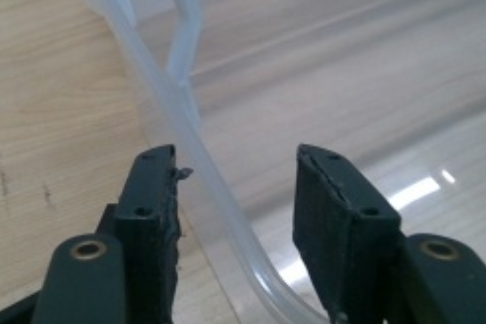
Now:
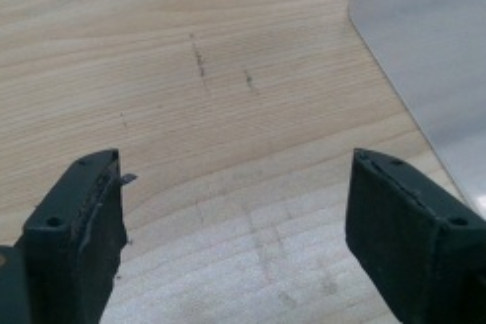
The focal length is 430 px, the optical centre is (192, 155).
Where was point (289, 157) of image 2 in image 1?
hidden
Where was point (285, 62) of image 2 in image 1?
[81, 174]
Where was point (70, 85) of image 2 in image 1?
out of view
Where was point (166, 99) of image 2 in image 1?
out of view
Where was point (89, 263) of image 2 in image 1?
on the gripper
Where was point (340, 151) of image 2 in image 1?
hidden
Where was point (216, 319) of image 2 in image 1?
out of view
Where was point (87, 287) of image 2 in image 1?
on the gripper
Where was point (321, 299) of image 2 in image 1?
out of view
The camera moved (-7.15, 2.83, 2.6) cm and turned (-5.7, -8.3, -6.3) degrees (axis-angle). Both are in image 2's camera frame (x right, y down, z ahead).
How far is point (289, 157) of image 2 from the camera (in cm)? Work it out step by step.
Same point in image 1: hidden, so can't triangulate
Estimated depth: about 18.8 cm
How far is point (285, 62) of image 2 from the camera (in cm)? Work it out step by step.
Same point in image 1: (81, 174)
Lens distortion: small
Corrected for the turn = (81, 174) rotated by (5.7, 8.3, 6.3) degrees = (146, 123)
Parallax in x = 146 - 285 = -139 px
Pixels from centre = 146 - 192 = -46 px
Depth = (focal length * move right - pixels from centre * move ahead) / parallax = (430 * (-7.15) - (-46) * 2.6) / (-139) = (-3074.5 - (-119.6)) / (-139) = -2954.9 / (-139) = 21.3 cm
